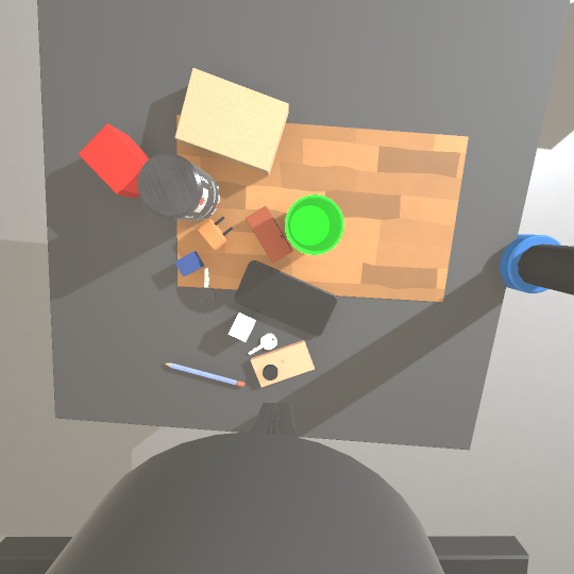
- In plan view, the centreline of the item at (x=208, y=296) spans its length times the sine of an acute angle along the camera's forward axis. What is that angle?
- 86 degrees
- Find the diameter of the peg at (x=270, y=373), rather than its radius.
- 2.5 cm
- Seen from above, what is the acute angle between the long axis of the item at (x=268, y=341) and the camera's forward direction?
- 58 degrees
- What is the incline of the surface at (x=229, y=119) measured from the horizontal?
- 0 degrees
